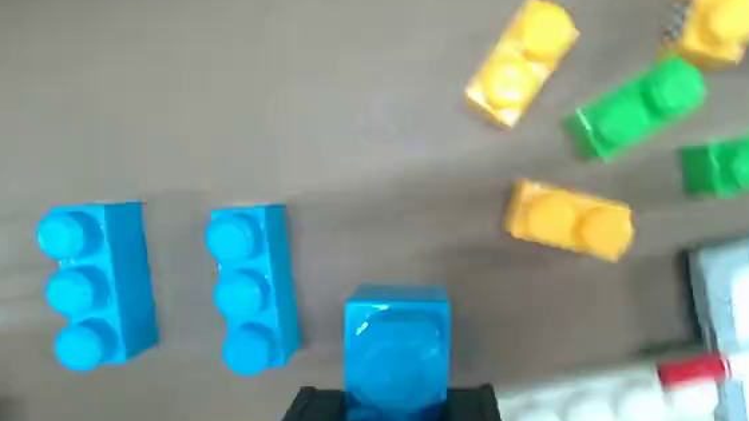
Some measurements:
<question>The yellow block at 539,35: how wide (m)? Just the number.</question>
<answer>0.032</answer>
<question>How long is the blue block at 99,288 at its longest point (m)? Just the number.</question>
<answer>0.092</answer>
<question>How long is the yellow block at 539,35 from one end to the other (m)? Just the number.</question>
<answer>0.063</answer>
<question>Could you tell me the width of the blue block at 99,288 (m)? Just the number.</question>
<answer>0.059</answer>
